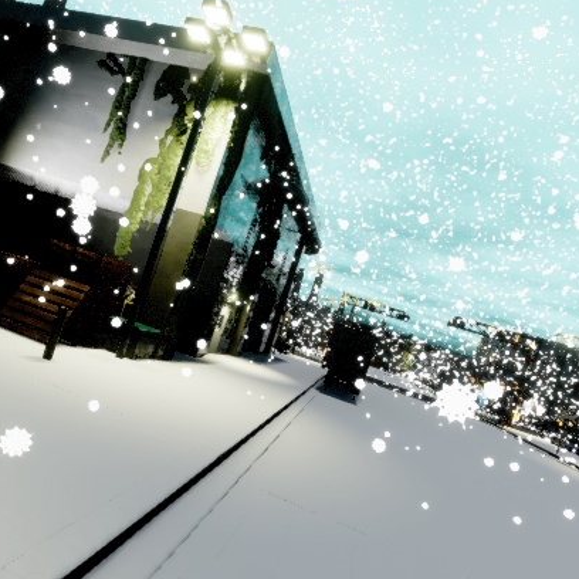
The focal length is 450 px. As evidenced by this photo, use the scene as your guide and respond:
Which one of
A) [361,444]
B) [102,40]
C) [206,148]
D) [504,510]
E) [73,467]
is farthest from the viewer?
[102,40]

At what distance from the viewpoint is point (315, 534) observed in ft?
19.7

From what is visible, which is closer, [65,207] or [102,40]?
[102,40]

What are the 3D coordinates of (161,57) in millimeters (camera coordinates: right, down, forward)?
(-4565, -8106, 15811)

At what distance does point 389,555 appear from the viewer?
20.3ft

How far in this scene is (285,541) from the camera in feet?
17.9

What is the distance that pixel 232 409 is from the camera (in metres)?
10.7

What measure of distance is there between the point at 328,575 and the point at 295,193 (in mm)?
19519

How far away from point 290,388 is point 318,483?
1045 cm

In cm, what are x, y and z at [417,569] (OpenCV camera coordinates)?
(166, 370, 605)

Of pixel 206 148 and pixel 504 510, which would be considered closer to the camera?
pixel 504 510

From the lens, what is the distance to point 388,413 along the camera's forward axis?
947 inches

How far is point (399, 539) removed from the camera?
6.87 meters

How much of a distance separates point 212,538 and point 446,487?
27.6 feet

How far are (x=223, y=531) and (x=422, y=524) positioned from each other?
436cm

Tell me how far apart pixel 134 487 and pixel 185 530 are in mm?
717

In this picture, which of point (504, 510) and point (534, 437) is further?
point (534, 437)

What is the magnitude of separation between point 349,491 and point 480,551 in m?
2.22

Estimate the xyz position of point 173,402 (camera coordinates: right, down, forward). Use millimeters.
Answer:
(-2496, 2401, 9383)

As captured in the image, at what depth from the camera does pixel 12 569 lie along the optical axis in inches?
114

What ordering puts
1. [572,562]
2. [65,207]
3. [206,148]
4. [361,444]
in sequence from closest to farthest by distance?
[572,562]
[361,444]
[206,148]
[65,207]

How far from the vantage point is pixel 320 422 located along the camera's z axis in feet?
48.1

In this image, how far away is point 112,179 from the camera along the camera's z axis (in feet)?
51.7
